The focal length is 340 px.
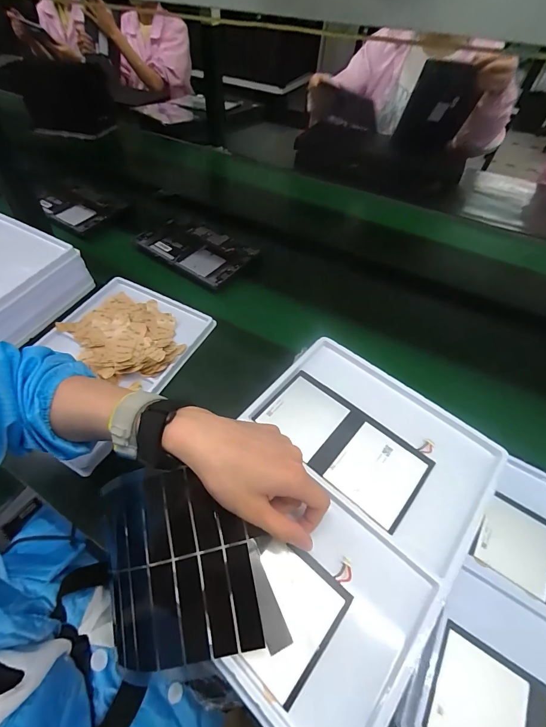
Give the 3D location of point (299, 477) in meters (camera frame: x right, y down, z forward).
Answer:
(0.020, 0.092, 0.277)

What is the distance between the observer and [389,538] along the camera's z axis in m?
0.321

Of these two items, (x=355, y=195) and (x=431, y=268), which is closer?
(x=431, y=268)

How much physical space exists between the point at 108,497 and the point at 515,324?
0.811 m

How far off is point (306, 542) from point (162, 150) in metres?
1.330

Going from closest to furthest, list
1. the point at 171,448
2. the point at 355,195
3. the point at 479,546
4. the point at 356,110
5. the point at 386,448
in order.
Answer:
1. the point at 171,448
2. the point at 386,448
3. the point at 479,546
4. the point at 355,195
5. the point at 356,110

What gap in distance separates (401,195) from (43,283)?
104.8cm

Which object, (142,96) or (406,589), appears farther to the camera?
(142,96)

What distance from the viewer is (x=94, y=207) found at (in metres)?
0.832

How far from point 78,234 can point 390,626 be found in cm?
90.0

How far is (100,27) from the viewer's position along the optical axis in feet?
4.727

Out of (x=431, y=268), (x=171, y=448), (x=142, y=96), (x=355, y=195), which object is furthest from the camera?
(x=142, y=96)

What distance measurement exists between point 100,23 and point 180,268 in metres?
1.630

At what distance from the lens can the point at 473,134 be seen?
0.972m

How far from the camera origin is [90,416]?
29.6 cm

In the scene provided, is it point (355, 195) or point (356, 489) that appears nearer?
point (356, 489)

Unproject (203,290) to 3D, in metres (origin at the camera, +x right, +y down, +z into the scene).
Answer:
(-0.148, -0.149, 0.675)

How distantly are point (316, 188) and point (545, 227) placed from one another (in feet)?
2.886

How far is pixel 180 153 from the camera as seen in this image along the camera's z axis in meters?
1.141

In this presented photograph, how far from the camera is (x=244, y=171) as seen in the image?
105.3 cm

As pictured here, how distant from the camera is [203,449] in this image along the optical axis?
26.2 centimetres

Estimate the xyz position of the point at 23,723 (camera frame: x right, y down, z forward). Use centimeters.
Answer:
(-15.4, 22.1, 19.8)

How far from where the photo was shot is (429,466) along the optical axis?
366 mm
